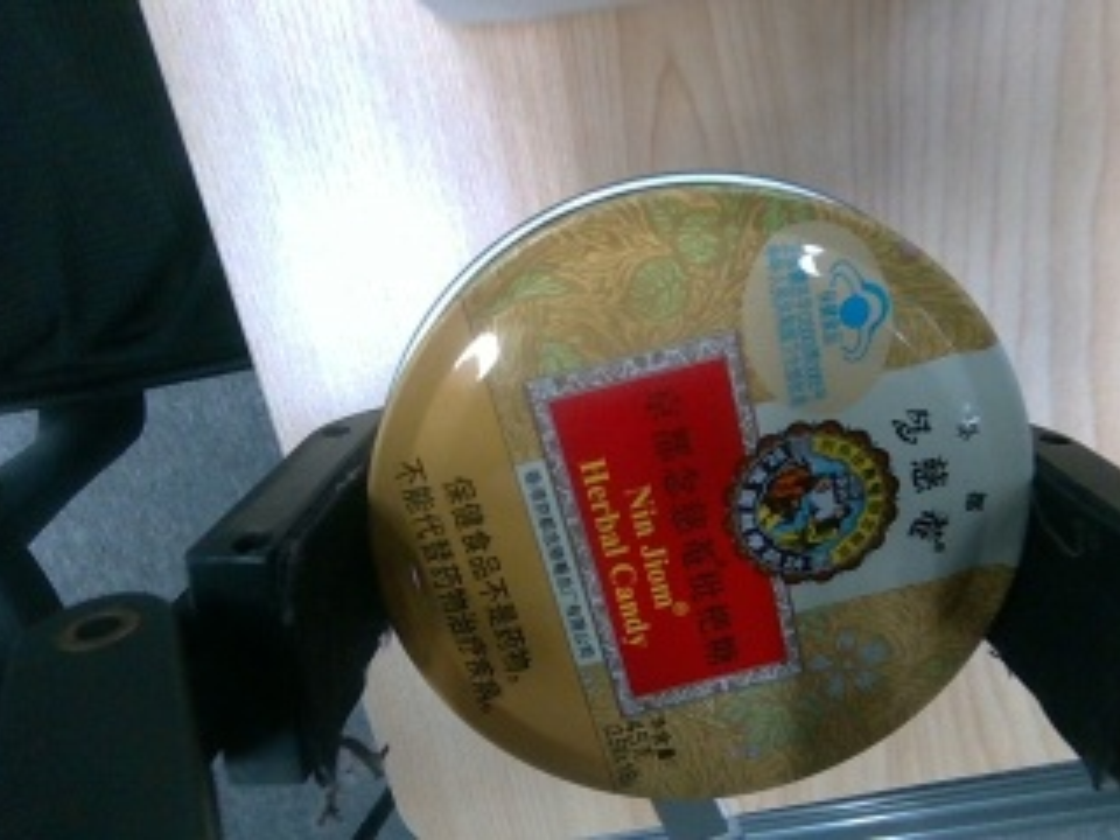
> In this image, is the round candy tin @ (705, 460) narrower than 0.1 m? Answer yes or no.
yes
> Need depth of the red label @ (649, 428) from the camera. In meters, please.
0.073 m
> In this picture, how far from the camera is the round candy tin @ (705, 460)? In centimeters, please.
7.4 cm
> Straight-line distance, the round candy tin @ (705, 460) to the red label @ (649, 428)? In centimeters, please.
0.6 cm
